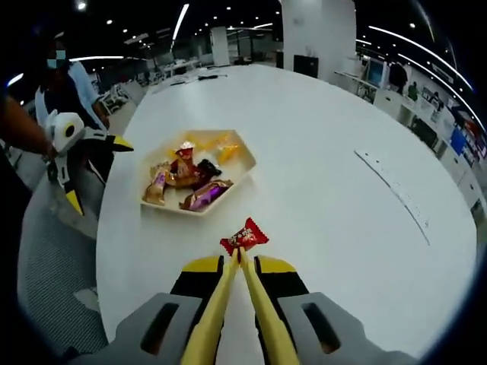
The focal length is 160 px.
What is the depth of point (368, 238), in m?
0.175
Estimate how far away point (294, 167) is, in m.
0.280
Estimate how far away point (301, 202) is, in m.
0.231
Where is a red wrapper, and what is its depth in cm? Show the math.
Position in the image: (249, 236)
Endpoints: (228, 253), (259, 228)
Apparent size = sqrt((259 - 228)^2 + (253 - 228)^2) = 40 px
Physical size: about 3.7 cm
Distance = focal length * physical size / apparent size = 160 * 3.7 / 40 = 14.8 cm
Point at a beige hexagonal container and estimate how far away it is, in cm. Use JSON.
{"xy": [237, 167], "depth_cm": 27.8}
